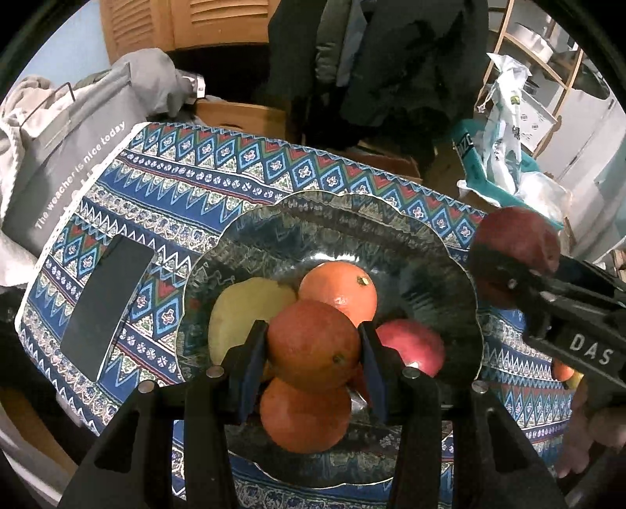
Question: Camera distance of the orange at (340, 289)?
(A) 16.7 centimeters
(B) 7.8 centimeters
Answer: (A) 16.7 centimeters

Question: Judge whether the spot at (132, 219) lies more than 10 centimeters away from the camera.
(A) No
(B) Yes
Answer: (B) Yes

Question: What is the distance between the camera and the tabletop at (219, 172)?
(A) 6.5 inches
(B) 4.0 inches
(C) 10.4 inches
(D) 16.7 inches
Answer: (C) 10.4 inches

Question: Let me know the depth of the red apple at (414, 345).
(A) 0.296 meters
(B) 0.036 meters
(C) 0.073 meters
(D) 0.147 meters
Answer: (D) 0.147 meters

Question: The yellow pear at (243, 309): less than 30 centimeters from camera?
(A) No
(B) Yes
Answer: (B) Yes

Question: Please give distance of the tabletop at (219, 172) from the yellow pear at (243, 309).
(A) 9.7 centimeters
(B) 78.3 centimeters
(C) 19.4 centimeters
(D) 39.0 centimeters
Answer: (C) 19.4 centimeters

